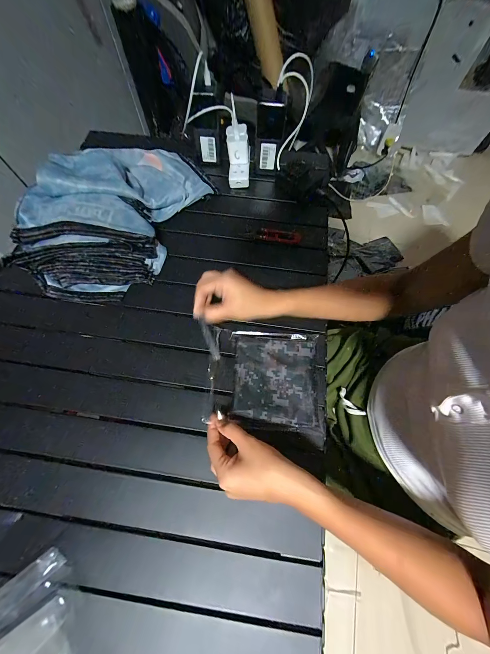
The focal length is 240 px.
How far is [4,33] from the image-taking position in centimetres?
49.2

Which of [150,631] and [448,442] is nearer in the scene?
[448,442]

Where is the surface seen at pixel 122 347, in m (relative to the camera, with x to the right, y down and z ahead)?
(-0.194, 0.033, 0.383)

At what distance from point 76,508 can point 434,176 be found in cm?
173.9

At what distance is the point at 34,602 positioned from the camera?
261mm

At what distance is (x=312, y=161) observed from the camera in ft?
4.050

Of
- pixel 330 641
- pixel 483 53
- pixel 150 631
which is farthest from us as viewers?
pixel 483 53

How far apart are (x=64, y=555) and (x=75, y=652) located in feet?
0.282

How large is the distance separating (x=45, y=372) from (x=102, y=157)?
1.210 feet

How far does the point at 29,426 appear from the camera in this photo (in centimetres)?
33.6

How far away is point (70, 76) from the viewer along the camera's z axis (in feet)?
1.855

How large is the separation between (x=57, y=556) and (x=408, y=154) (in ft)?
5.950

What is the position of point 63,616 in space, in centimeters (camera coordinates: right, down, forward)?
(-19.5, 31.2, 25.9)

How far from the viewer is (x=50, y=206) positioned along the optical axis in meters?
0.389

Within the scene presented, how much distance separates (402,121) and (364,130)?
0.159m

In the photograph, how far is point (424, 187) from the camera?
1131mm

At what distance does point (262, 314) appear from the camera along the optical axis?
1.132ft

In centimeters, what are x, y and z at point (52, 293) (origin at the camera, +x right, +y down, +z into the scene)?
(-32.6, -5.7, 40.8)

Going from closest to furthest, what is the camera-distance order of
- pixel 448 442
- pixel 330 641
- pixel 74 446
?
pixel 448 442
pixel 74 446
pixel 330 641

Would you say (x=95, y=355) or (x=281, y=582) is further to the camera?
(x=95, y=355)

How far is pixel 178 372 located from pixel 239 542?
0.742ft

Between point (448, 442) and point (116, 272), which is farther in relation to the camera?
point (116, 272)

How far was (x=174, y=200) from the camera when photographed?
47.5 centimetres
